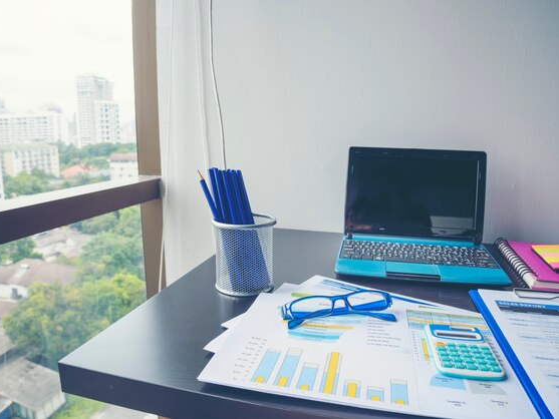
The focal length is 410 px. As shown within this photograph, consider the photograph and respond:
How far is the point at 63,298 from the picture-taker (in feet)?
3.64

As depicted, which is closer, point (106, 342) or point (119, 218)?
point (106, 342)

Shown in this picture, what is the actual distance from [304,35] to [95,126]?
65 cm

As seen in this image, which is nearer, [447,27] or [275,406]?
[275,406]

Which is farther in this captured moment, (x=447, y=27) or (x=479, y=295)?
(x=447, y=27)

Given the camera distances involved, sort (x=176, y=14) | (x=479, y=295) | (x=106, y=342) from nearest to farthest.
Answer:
(x=106, y=342) → (x=479, y=295) → (x=176, y=14)

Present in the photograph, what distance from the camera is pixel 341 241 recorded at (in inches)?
41.0

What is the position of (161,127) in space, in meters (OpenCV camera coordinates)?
(-0.36, -0.25, 1.28)

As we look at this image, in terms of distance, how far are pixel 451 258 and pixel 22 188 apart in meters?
0.97

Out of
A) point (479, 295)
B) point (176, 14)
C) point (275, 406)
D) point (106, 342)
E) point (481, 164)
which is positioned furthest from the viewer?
point (176, 14)

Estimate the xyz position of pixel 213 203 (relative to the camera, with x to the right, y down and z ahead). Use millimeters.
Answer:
(-118, -10, 738)

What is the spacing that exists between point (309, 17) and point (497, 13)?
45cm

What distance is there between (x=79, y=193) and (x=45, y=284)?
256 mm

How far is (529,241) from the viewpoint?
1.04m

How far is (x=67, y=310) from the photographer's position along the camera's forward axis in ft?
3.68

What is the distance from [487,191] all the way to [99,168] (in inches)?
42.4

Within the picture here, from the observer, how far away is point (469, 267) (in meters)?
0.82

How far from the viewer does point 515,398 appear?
435 millimetres

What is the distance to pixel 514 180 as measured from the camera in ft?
3.40

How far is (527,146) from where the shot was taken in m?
1.02

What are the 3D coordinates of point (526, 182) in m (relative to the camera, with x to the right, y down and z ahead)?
(0.62, -0.07, 1.03)

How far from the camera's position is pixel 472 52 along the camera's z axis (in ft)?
3.31

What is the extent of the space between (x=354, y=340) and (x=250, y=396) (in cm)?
17
